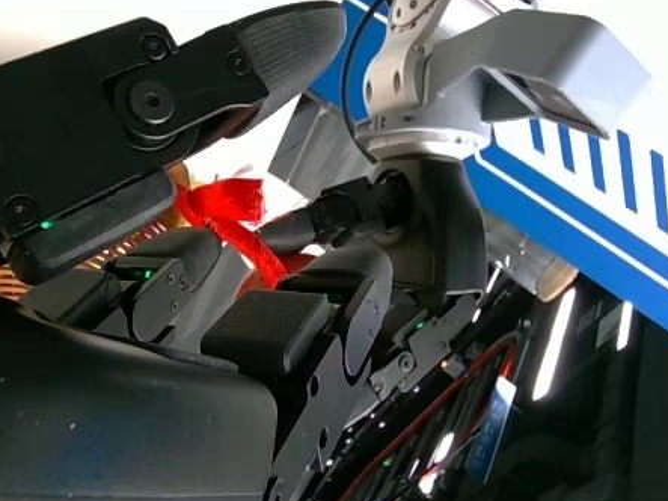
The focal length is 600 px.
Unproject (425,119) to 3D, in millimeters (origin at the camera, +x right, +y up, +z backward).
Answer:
(49, 70, -325)

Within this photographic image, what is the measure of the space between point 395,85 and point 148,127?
10.87 inches

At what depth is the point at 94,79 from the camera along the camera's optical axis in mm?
76

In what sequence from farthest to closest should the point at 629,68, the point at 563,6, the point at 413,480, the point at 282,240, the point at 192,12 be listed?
the point at 413,480
the point at 563,6
the point at 192,12
the point at 282,240
the point at 629,68

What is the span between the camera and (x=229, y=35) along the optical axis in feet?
0.287

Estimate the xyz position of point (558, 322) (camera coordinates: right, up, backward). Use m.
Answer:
(1.521, -0.486, -4.199)

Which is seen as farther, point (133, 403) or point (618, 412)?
point (618, 412)

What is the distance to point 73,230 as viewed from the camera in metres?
0.075

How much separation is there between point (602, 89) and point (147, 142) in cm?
22.2

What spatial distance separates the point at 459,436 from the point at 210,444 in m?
4.392

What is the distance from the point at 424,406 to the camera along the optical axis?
465.2cm

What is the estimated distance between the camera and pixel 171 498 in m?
0.073

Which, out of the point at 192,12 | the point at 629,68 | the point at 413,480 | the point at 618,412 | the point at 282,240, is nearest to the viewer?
the point at 629,68

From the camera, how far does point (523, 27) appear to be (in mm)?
259

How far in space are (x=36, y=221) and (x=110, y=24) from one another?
1.015 feet

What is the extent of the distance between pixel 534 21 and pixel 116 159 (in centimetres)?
22.8

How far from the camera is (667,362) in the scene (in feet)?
10.816

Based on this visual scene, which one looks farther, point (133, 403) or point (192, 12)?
point (192, 12)

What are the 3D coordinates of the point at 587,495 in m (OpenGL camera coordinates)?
(1.268, -1.233, -3.119)

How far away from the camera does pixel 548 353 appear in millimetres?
4048

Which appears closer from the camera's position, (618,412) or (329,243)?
(329,243)

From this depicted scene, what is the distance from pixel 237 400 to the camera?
84 millimetres

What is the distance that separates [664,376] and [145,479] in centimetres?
367.0
